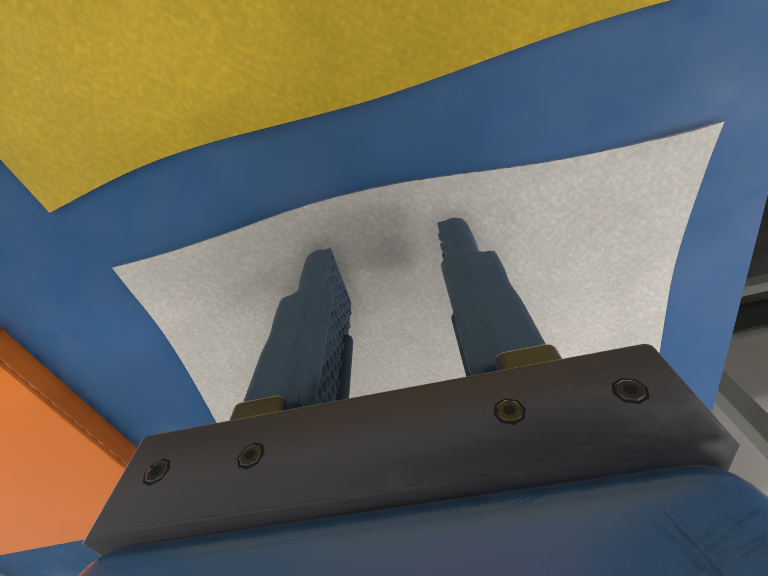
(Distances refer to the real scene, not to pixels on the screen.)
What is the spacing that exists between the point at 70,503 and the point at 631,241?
1.203ft

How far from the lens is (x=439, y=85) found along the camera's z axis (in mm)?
133

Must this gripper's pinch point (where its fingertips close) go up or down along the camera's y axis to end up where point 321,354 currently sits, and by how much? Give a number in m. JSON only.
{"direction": "down", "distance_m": 0.027}

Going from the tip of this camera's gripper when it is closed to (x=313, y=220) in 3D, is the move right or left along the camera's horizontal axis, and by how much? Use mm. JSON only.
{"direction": "left", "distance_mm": 32}

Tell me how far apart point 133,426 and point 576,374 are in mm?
262

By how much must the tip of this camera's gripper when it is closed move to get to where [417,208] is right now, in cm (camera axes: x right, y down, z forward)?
(1.1, -2.3, 0.3)

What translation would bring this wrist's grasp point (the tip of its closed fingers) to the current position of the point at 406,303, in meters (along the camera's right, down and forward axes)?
(0.008, 0.017, 0.030)

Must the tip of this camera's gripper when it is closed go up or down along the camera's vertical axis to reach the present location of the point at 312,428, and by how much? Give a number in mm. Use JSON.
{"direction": "down", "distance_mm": 34}

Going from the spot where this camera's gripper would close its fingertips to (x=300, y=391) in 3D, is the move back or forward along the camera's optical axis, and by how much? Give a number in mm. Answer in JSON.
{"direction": "back", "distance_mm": 65}

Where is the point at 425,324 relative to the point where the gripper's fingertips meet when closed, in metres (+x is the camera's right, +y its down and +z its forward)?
(0.018, 0.028, 0.038)

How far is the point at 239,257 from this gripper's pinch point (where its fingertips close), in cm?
6.8

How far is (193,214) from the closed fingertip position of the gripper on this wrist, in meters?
0.085

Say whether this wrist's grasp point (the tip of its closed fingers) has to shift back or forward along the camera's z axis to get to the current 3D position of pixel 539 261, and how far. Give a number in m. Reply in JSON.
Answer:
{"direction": "forward", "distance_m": 0.019}

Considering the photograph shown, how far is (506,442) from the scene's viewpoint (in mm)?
55

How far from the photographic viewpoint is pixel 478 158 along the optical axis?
147mm

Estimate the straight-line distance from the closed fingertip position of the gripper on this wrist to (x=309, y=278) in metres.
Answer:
0.037

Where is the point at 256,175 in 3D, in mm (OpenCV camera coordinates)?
(-50, -44, 149)

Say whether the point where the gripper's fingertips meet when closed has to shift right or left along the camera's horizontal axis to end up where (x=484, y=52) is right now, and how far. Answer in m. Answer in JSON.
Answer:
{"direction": "right", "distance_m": 0.030}

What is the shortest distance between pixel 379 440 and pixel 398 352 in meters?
0.141

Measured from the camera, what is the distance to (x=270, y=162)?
147mm
